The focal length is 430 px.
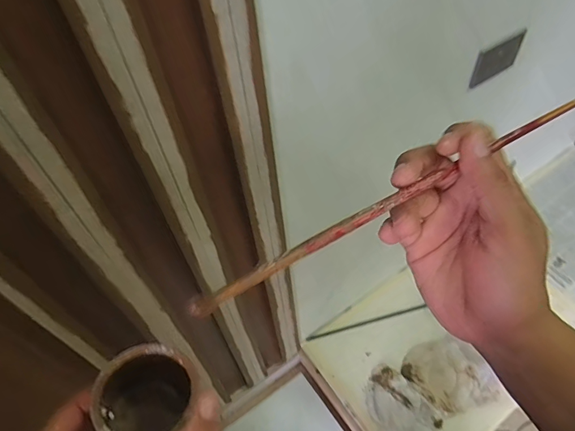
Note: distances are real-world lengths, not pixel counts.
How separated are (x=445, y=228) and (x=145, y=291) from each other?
0.416 m

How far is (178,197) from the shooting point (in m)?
0.487

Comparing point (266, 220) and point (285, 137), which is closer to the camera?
point (285, 137)

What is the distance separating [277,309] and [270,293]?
0.249 feet

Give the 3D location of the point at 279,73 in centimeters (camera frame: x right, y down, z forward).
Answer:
(-0.8, -16.0, 48.0)

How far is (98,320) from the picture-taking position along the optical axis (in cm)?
54.6

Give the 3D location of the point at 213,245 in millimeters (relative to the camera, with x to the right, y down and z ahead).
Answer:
(-99, 41, 576)

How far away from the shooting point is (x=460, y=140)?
0.245 m

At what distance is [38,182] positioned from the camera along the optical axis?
379 millimetres

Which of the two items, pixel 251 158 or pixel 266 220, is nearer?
pixel 251 158

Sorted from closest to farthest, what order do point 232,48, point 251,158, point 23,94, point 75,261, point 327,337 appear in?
point 23,94 → point 232,48 → point 75,261 → point 251,158 → point 327,337

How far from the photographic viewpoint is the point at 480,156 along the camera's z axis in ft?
0.791

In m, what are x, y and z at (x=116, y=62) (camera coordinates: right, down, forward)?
(-0.138, -0.124, 0.352)

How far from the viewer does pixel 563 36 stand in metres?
1.186

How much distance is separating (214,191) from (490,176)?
0.343m

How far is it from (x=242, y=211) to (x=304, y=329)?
0.607 metres

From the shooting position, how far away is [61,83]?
340 millimetres

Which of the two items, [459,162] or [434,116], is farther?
[434,116]

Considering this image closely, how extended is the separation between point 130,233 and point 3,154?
6.27 inches

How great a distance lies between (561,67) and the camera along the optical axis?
127.0 cm

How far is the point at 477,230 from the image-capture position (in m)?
0.252

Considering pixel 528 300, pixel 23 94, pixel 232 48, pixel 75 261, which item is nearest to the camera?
pixel 528 300

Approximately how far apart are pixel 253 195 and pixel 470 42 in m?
0.439
